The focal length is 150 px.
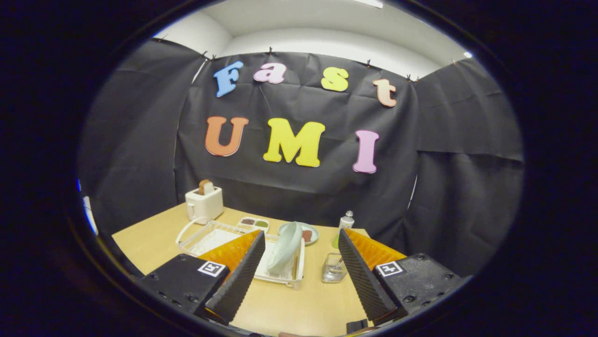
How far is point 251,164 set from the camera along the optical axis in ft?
2.882

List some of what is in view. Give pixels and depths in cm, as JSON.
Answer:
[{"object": "spoon", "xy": [338, 264], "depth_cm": 38.2}]

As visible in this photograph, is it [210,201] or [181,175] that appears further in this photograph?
[181,175]

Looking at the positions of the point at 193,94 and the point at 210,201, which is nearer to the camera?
the point at 210,201

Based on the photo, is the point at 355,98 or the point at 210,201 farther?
the point at 355,98

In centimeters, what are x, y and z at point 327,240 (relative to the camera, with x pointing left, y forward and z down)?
(-11.9, 65.9, 37.9)

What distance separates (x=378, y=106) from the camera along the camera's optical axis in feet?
2.778

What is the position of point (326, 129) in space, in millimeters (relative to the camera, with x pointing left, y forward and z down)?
(-141, 868, -296)

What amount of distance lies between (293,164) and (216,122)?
625mm

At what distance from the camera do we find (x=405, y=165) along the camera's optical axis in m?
0.859

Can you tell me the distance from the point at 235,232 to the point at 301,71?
1.164 meters

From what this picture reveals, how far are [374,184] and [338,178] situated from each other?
0.250 meters

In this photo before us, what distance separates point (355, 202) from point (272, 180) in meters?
0.540

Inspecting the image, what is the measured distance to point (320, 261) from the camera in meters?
0.483

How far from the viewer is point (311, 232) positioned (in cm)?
68.0

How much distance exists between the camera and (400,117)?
2.724 ft

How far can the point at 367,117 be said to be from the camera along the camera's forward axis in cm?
85.8

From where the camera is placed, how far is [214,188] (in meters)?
0.743
